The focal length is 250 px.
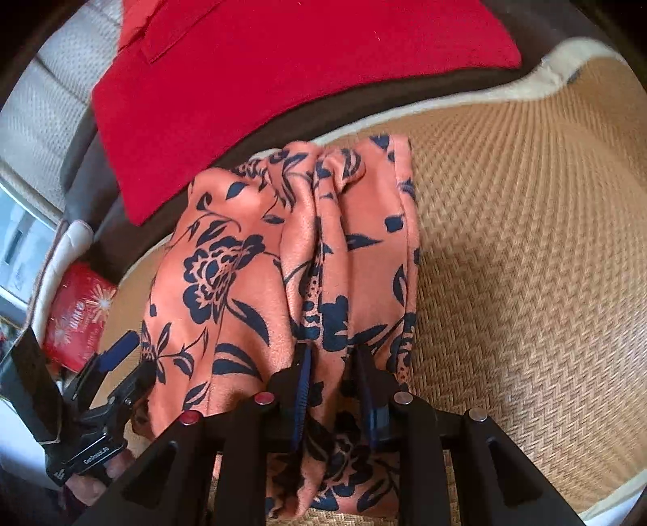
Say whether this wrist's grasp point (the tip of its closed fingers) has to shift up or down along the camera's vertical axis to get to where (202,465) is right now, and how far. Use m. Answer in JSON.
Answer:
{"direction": "down", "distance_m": 0.019}

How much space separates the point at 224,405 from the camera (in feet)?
0.30

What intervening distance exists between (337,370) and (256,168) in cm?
18.2

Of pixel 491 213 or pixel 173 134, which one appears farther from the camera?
pixel 173 134

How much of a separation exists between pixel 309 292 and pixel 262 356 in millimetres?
39

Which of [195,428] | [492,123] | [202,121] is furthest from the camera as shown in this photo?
[202,121]

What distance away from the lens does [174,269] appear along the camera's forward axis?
177mm

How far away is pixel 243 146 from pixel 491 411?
0.48 m

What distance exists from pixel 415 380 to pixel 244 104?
457mm

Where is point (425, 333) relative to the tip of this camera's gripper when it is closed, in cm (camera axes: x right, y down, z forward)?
(6.0, -0.5, 1.6)

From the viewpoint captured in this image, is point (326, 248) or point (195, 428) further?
point (326, 248)

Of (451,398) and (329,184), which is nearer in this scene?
(451,398)

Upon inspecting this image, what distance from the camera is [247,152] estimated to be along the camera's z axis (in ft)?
1.26

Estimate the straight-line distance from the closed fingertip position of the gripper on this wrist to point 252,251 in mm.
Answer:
73

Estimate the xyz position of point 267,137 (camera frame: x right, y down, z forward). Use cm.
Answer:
(-10.2, -24.6, 36.3)

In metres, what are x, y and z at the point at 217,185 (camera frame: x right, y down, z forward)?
(-0.103, -0.091, 0.206)

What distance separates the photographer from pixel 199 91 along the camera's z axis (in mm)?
320

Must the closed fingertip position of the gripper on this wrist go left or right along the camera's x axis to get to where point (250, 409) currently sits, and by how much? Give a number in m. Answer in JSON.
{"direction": "left", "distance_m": 0.027}

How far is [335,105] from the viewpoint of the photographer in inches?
12.52

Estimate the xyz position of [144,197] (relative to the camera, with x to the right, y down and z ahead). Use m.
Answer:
(-0.434, -0.202, 0.450)

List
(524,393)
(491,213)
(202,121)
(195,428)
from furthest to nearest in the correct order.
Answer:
(202,121) → (491,213) → (524,393) → (195,428)

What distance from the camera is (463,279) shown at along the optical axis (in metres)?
0.15

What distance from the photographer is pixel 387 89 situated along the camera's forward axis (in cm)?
28.9

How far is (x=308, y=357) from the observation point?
0.350ft

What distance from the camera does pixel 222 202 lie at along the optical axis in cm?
19.8

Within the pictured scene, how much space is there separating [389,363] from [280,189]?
137mm

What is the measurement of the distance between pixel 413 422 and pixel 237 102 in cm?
47.8
